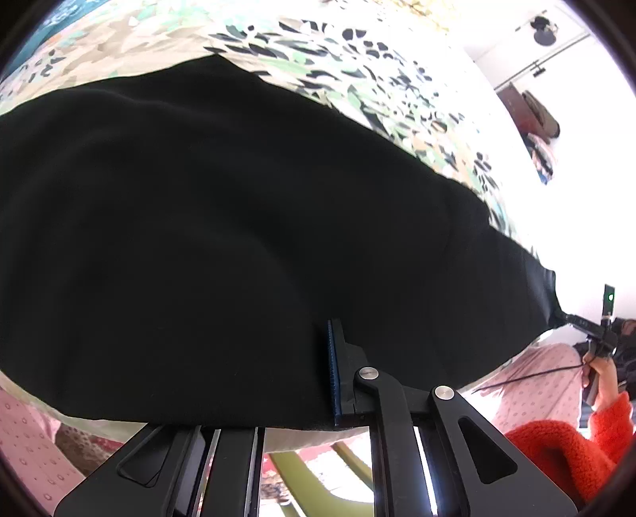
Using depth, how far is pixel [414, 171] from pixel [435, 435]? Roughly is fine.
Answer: Roughly 7 inches in a straight line.
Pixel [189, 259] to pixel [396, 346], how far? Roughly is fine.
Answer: My estimate is 5 inches.
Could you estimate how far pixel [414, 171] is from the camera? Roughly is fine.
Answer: The camera is 7 inches from pixel [414, 171].
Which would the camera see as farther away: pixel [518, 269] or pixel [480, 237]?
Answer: Pixel [518, 269].
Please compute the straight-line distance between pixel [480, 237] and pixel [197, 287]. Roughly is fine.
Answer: Looks like 10 inches.
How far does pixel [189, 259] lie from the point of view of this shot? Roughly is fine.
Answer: Roughly 4 inches from the viewpoint.
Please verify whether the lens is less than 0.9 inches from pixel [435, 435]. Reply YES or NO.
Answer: NO
